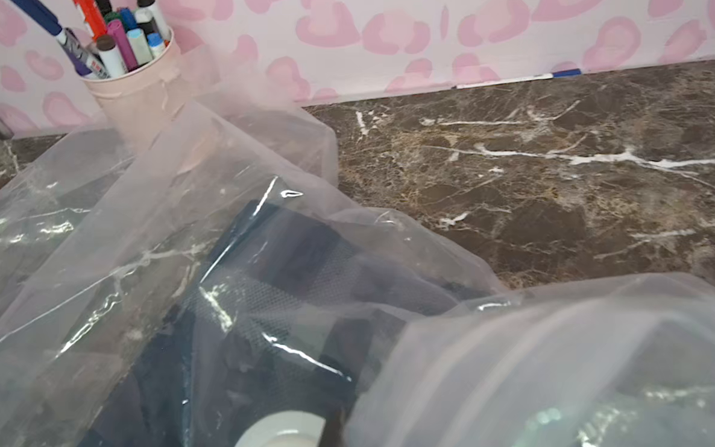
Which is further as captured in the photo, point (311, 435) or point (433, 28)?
point (433, 28)

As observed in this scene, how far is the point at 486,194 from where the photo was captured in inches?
14.49

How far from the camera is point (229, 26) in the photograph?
0.441 m

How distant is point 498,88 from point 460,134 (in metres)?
0.085

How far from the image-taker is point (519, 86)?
0.449 meters

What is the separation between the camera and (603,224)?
13.26 inches

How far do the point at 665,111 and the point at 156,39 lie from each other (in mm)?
490

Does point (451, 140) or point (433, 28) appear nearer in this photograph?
point (451, 140)

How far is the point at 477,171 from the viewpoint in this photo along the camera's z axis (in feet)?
1.261

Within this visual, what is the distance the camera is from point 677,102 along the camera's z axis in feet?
1.334

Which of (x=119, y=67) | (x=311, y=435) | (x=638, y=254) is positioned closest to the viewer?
(x=311, y=435)

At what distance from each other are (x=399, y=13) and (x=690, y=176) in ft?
1.018

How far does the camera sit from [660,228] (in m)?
0.328

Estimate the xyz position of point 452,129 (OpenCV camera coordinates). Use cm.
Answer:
(9.9, -9.3, 42.2)

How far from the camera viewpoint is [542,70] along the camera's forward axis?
1.581 feet

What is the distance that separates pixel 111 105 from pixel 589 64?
1.697 ft

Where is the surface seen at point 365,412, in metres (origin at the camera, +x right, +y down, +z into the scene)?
(0.002, 0.061, 0.143)

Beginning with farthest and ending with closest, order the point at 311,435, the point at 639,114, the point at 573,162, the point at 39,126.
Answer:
the point at 39,126 > the point at 639,114 > the point at 573,162 > the point at 311,435

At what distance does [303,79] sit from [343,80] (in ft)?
0.163

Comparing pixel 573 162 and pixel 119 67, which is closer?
pixel 119 67

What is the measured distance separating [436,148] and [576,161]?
129 mm

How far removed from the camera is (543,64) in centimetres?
47.6

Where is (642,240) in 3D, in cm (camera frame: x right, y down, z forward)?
(22.5, 1.2, 32.3)
